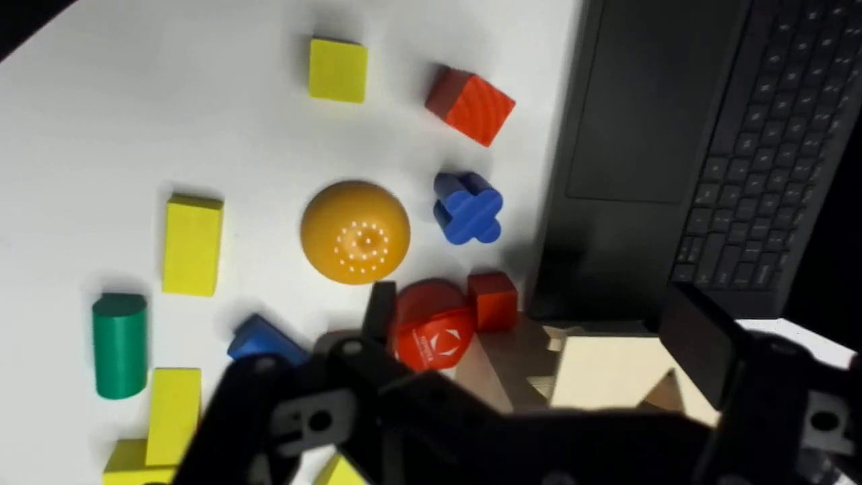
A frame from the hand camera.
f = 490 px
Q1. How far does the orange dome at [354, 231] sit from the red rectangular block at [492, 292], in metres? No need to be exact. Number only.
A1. 0.10

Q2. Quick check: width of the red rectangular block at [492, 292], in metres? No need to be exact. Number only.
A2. 0.03

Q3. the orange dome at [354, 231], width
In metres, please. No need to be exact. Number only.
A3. 0.07

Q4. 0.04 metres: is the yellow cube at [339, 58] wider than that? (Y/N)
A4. N.

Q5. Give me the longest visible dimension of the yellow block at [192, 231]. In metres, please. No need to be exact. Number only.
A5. 0.06

